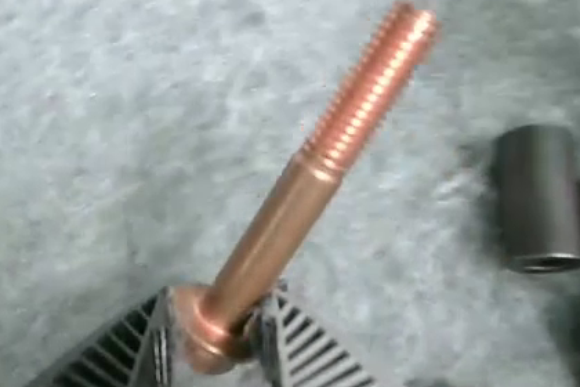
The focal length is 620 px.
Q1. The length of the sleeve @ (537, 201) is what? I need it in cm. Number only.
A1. 3.6

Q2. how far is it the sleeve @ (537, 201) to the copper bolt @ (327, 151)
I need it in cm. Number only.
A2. 6.5

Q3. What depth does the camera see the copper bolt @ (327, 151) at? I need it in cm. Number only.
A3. 11.4

